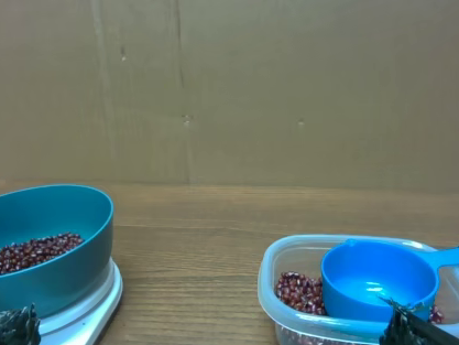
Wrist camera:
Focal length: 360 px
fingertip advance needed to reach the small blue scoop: 196 mm
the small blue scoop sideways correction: right 148 mm
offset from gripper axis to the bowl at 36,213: left 203 mm, then down 113 mm
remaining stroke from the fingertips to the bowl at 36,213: 286 mm
